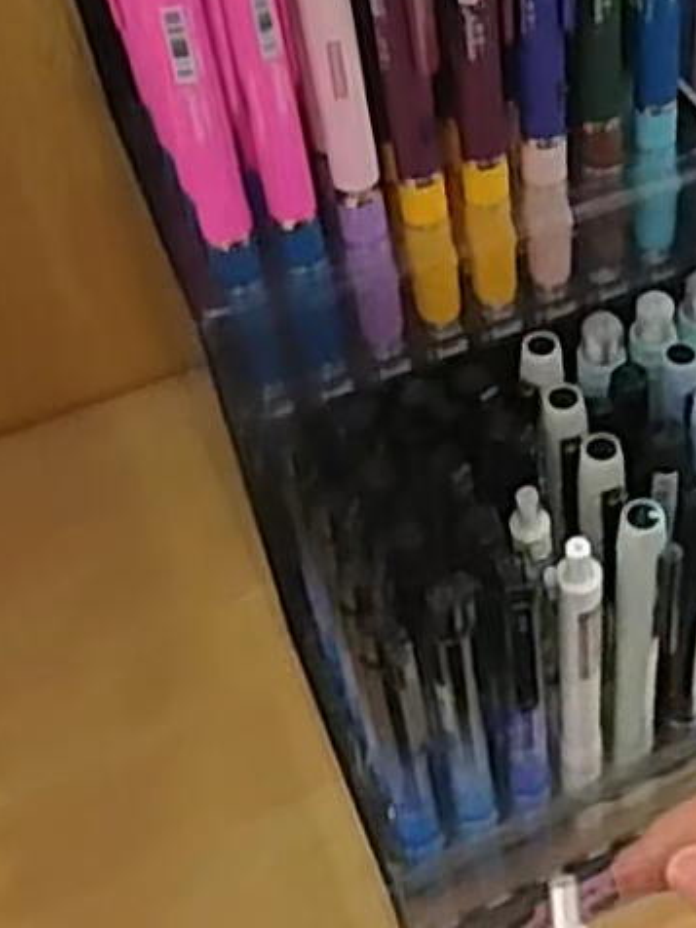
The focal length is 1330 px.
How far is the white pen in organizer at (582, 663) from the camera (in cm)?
33.5
